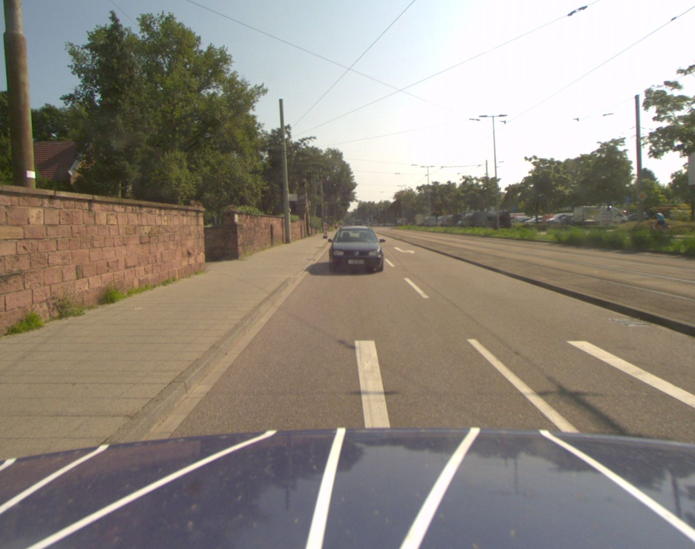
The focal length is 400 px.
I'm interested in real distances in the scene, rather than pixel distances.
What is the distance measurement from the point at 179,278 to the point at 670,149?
29297mm

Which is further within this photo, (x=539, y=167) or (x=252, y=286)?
(x=539, y=167)

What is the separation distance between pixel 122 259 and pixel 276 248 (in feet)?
54.3

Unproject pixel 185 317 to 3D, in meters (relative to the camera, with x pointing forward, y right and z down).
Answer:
(6.79, -2.76, 0.70)

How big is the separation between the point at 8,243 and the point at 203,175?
29366mm

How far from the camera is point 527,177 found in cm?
5033

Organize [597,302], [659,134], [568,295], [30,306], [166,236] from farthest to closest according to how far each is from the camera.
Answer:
1. [659,134]
2. [166,236]
3. [568,295]
4. [597,302]
5. [30,306]

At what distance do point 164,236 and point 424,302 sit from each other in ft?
20.8

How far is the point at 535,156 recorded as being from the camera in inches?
1908

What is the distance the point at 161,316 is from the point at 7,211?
8.61ft

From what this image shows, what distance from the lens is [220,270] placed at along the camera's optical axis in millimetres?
14085

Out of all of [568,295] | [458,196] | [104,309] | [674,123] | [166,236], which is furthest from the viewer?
[458,196]

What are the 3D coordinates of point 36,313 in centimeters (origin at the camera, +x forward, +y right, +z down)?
(569, -446, 54)

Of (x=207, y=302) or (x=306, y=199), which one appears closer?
(x=207, y=302)

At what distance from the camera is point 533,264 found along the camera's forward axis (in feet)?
46.1

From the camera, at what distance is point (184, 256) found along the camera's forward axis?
35.1 ft

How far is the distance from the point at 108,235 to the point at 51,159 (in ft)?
149

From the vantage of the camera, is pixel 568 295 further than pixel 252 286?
No

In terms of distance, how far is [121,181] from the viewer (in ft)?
58.1

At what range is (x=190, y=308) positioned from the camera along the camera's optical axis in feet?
24.5

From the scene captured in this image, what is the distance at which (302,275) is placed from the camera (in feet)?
41.3

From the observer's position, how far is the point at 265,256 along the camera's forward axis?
18699 millimetres

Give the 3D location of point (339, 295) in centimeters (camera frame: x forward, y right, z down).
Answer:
(922, -21, 45)
